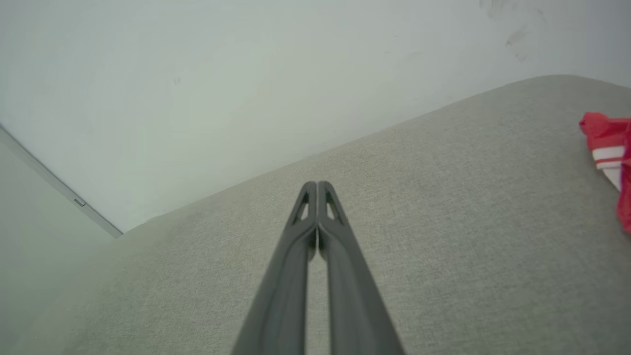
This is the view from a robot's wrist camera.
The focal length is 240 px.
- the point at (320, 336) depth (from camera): 190 millimetres.
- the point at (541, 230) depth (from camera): 182 millimetres.
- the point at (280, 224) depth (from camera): 329 millimetres.
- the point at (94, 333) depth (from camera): 319 millimetres.
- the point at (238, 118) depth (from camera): 642 millimetres.
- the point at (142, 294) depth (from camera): 341 millimetres.
